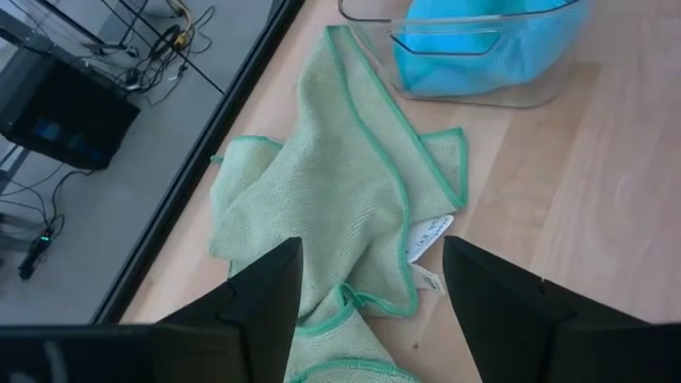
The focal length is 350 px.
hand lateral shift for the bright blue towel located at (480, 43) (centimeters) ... 9.4 right
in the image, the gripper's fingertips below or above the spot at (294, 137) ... below
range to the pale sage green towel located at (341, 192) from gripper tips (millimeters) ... 181
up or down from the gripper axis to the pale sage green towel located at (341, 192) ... down
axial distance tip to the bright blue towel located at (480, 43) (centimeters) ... 18.9
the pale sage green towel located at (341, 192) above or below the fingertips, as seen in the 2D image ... above
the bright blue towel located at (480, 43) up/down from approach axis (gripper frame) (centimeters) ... 7.5 up
